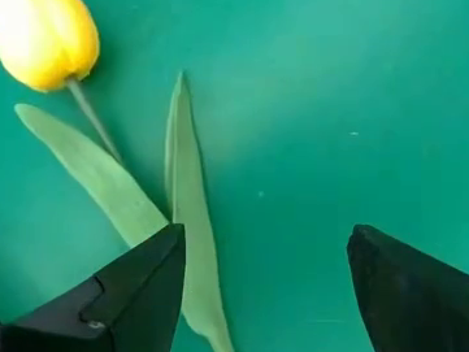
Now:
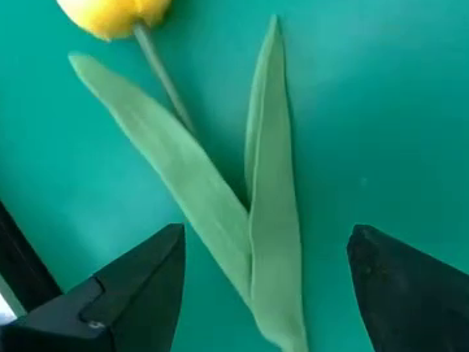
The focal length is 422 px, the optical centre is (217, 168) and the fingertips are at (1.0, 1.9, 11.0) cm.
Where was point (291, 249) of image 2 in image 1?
[208, 255]
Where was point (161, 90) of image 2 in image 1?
[94, 131]
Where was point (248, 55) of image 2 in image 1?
[162, 101]
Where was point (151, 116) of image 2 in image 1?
[87, 152]
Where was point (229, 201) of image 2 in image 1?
[156, 219]
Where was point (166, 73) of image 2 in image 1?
[97, 117]
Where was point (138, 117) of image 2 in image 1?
[76, 154]
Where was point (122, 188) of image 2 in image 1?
[56, 218]
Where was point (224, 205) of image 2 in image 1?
[152, 223]
